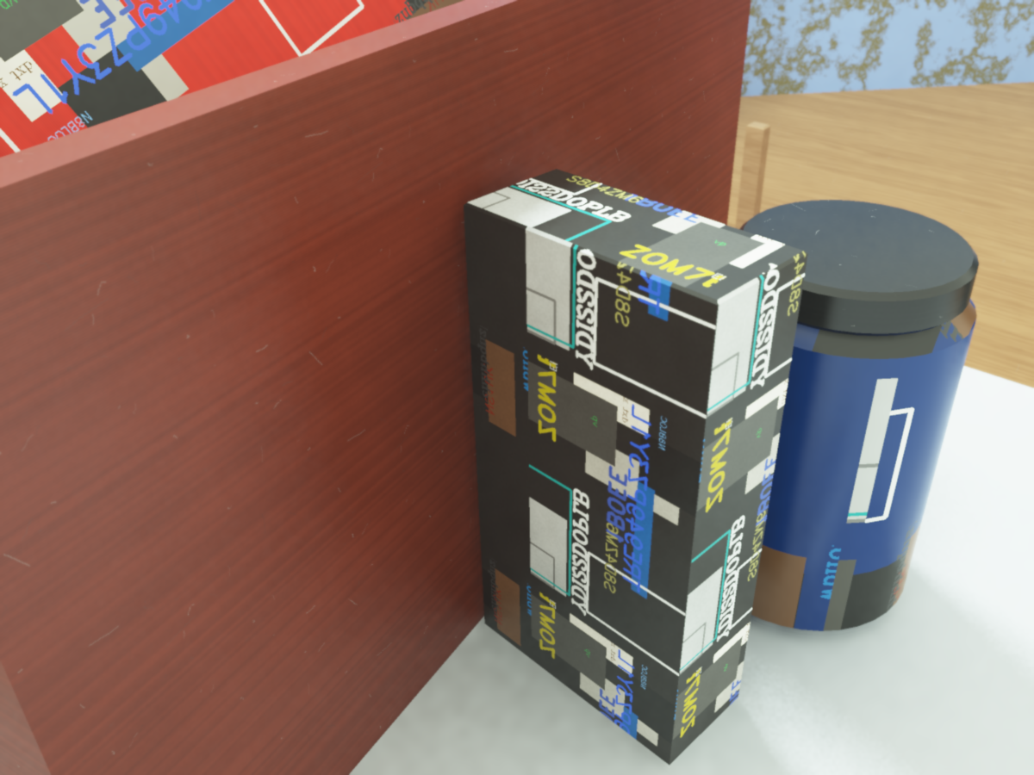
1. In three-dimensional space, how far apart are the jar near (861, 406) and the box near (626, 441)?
86 millimetres
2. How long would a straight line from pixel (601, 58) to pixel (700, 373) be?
146 millimetres
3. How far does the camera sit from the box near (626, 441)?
271 millimetres
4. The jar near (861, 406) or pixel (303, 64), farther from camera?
the jar near (861, 406)
